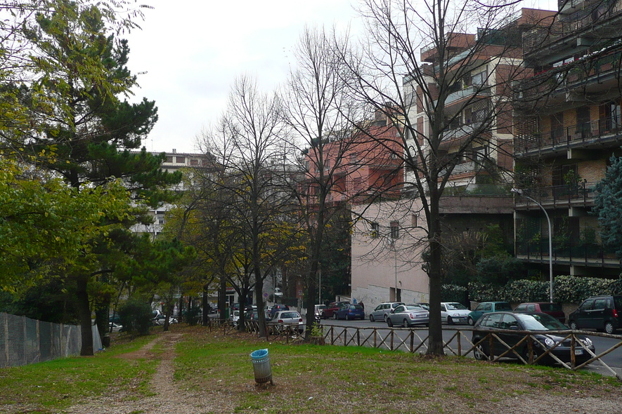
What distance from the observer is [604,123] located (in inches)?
1256

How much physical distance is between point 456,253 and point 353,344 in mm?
7718

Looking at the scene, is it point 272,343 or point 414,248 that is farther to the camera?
point 272,343

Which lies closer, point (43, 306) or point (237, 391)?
point (237, 391)

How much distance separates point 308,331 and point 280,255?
5.42 metres

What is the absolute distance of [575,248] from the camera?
34.6 m

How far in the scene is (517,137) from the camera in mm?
14927

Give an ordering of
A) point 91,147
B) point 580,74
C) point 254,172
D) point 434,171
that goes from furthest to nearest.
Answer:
point 254,172 → point 91,147 → point 434,171 → point 580,74

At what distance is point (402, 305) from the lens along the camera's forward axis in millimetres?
36586

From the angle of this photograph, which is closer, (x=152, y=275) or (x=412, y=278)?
(x=152, y=275)

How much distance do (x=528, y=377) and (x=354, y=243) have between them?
4092 cm

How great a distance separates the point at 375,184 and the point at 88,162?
12.2 metres

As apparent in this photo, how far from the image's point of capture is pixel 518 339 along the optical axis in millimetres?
16026

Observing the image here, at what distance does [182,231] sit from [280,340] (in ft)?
35.0

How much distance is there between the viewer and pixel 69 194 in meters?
11.8

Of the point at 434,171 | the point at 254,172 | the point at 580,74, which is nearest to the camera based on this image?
the point at 580,74

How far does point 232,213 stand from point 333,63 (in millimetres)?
11141

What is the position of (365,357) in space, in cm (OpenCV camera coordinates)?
(159, 436, 1701)

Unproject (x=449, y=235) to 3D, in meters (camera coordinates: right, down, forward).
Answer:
(4.56, 0.94, 19.31)

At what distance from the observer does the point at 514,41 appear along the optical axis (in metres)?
14.6

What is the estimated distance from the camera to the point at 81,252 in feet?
50.3

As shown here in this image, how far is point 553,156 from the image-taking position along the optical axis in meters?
35.9

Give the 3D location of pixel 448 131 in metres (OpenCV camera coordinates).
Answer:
(4.31, -2.37, 18.33)
